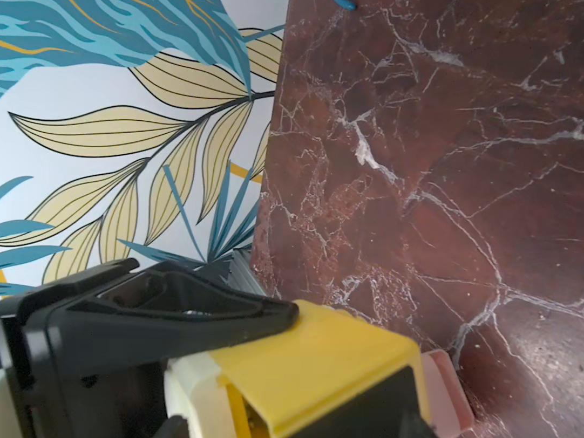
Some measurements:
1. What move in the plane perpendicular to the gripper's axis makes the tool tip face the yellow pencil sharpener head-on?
Right: 0.0 inches, up: 0.6 inches
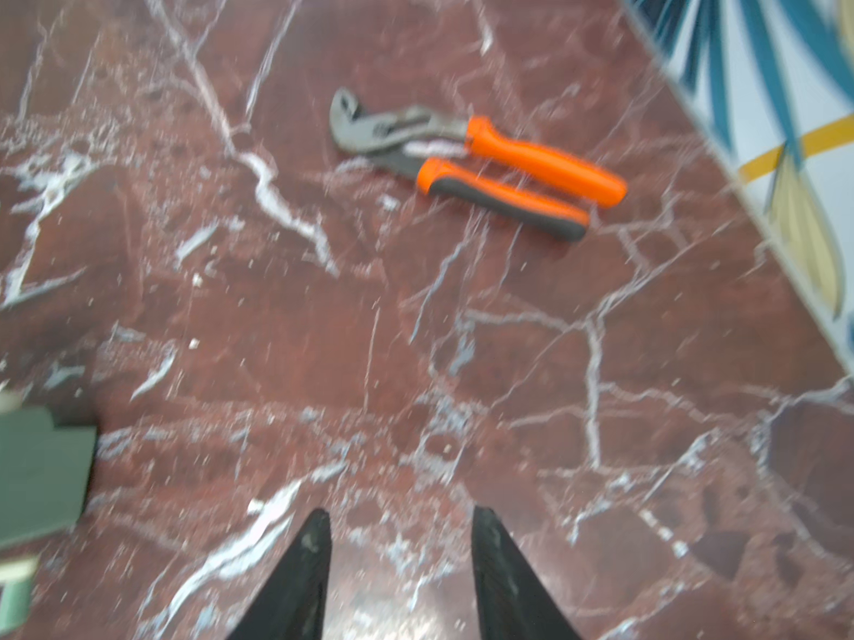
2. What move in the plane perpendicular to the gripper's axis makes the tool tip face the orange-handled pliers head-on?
Left: 0.8 inches, up: 3.2 inches
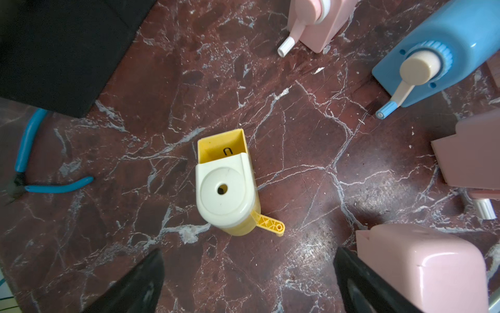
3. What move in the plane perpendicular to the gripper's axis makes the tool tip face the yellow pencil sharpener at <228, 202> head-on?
Left: 0.6 inches, up: 0.0 inches
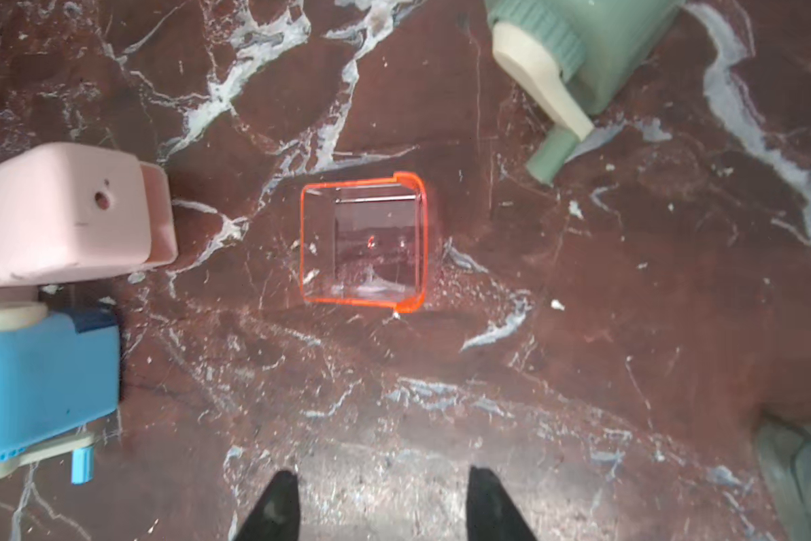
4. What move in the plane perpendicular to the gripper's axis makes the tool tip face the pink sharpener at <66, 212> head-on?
Left: 5.4 inches, up: 0.2 inches
